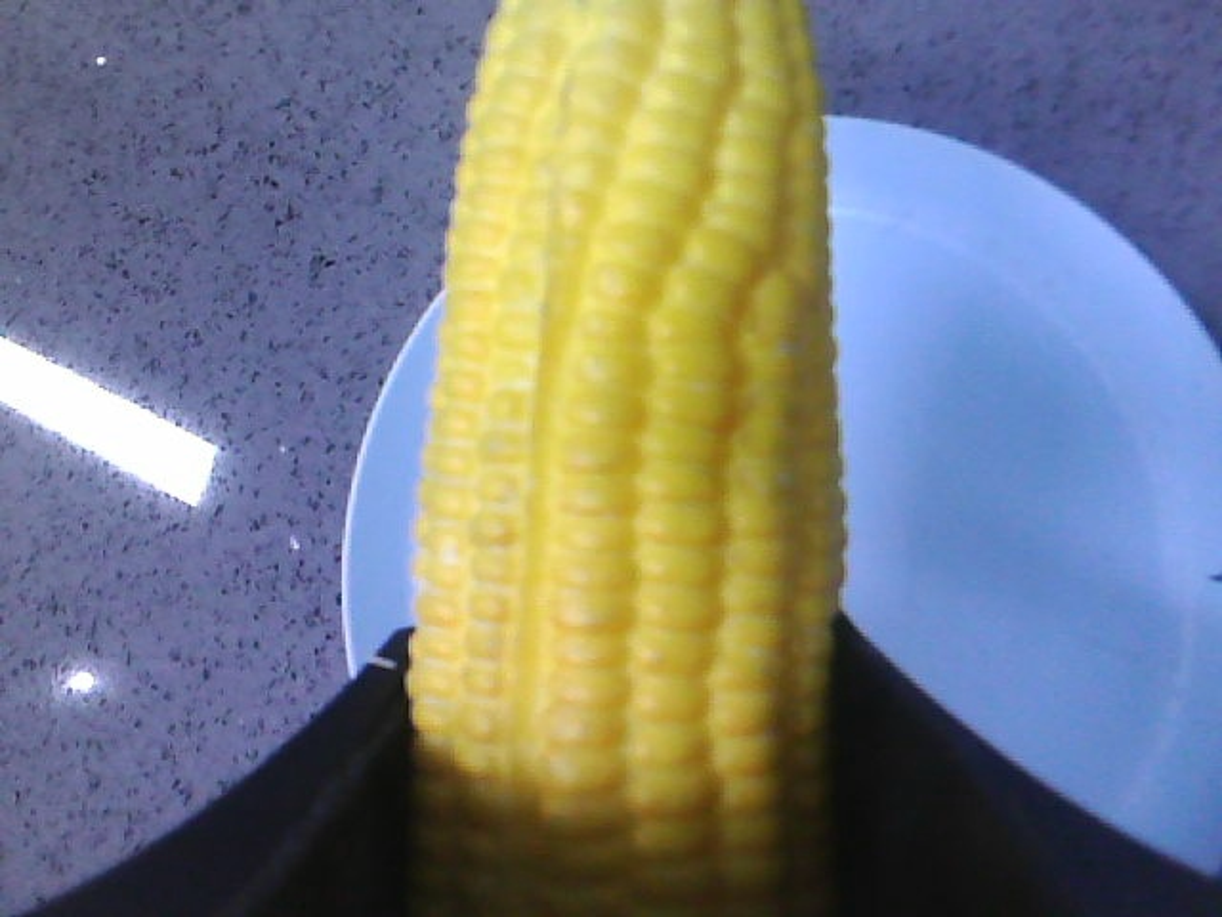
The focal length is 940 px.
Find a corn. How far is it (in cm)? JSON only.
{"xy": [629, 476], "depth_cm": 8.2}
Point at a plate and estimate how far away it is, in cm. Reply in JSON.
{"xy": [1014, 476], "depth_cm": 19.2}
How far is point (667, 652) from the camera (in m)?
0.080
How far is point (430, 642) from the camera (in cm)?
8.8
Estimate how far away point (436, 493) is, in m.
0.091
